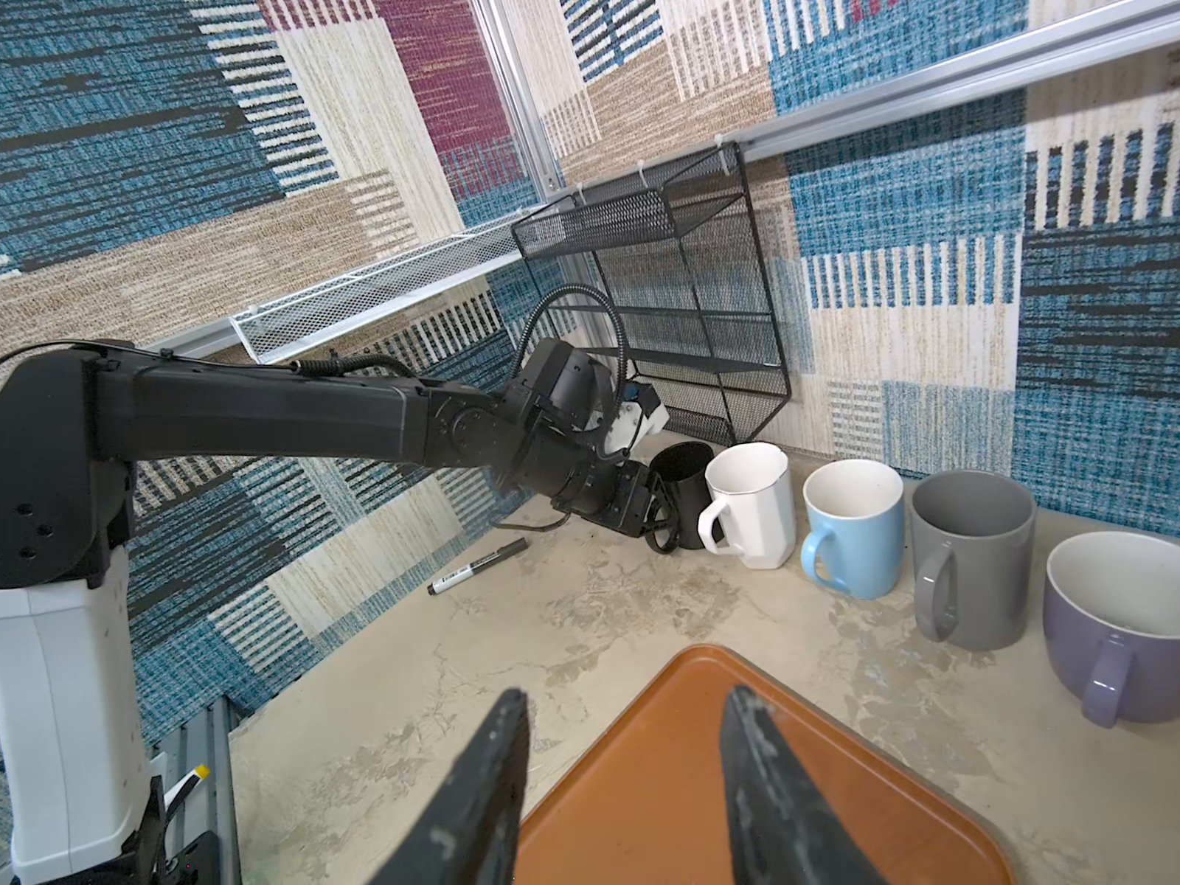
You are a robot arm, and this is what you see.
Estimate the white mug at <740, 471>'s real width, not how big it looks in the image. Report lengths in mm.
83 mm.
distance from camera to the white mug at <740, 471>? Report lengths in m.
0.546 m.
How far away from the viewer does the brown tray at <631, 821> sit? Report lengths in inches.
14.8 in.
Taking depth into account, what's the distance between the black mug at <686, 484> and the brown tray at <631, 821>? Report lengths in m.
0.294 m.
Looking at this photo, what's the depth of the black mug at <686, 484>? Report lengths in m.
0.558 m.
